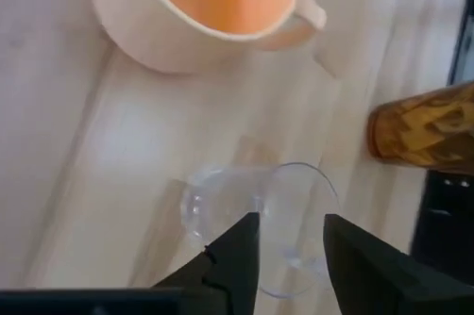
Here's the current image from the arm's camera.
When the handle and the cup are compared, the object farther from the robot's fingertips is the cup.
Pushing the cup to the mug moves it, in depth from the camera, closer
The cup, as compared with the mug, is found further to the right in the image.
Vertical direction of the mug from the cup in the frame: up
